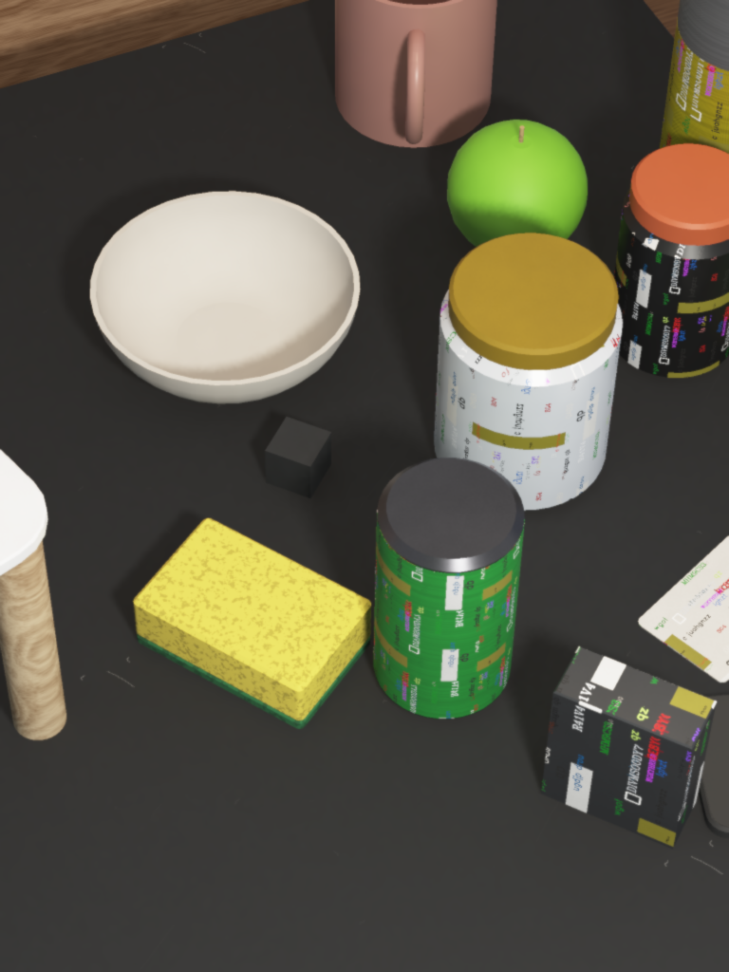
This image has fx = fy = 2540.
> Calculate the distance from the can located at (446, 587) to the spot at (163, 375).
0.23 m.
> I'd like to know the distance between the sponge located at (253, 622) and the jar located at (675, 262).
0.28 m.
> Can you tell how far the jar located at (675, 262) is from the camera?
1.27 m.
> How far away does the can located at (446, 587) sit from the point where this was shot?
1.12 m.
> What is the distance between the camera and the box located at (626, 746)?
1.12 m.
> Where along the depth axis is the sponge located at (253, 622), counting from the camera?
1.20 m.
> The spot at (163, 375) — depth?
1.28 m.
